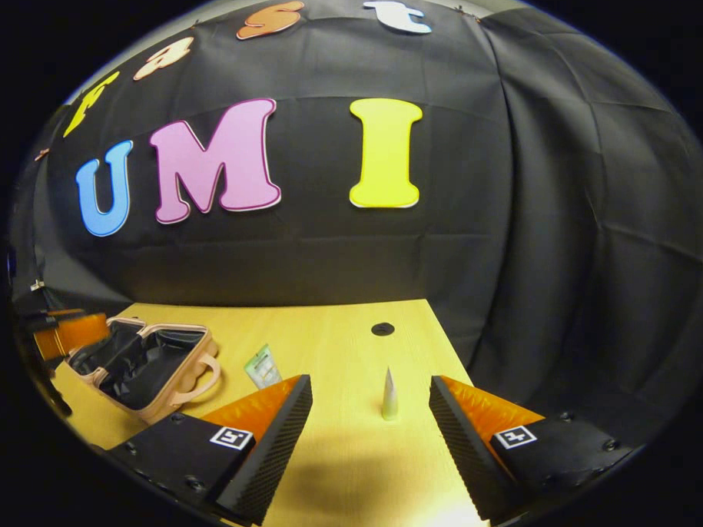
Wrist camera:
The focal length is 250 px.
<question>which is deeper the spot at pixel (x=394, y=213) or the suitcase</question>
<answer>The more distant is the spot at pixel (x=394, y=213).</answer>
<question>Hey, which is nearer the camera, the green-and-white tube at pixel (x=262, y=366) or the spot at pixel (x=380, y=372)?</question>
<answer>The green-and-white tube at pixel (x=262, y=366) is the nearer one.</answer>
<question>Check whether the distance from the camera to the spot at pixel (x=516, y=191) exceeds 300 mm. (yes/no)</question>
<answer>yes</answer>
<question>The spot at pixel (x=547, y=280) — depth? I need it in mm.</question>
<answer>That's 478 mm.</answer>
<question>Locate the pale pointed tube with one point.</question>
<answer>(x=390, y=396)</answer>
